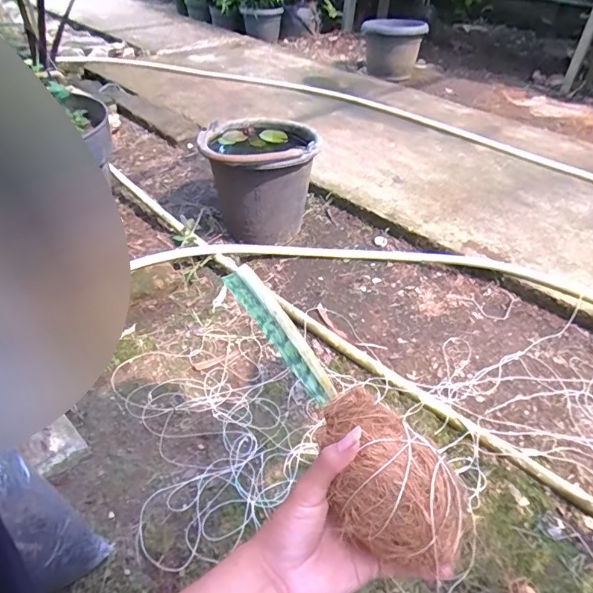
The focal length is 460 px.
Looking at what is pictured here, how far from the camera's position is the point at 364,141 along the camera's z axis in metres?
1.569

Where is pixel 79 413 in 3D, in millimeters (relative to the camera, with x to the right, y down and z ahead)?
(-356, 191, 750)

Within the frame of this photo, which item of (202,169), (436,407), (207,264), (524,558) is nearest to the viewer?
(524,558)

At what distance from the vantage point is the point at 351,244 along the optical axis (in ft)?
3.850

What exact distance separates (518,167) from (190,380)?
125.3 cm

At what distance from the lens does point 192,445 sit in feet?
2.396

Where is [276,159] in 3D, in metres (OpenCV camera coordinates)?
(-0.043, -0.293, 0.979)

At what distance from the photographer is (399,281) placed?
105.8 centimetres

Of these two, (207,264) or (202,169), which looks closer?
(207,264)

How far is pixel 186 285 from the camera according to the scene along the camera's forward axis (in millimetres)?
1000

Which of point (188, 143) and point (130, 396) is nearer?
point (130, 396)

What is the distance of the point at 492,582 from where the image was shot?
58.9cm

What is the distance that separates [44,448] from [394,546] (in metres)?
0.581

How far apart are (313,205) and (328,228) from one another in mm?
106

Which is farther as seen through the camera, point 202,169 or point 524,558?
point 202,169

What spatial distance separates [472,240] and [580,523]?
66.5 cm

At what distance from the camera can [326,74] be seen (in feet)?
7.314

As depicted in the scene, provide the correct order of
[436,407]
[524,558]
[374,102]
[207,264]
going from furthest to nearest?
1. [374,102]
2. [207,264]
3. [436,407]
4. [524,558]

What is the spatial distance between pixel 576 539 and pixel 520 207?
89.6 centimetres

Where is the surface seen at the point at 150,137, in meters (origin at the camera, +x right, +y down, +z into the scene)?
(-0.483, -0.527, 1.513)

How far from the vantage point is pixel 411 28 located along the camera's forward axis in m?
2.151

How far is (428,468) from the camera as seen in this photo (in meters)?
0.293

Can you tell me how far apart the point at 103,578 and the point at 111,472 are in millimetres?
147
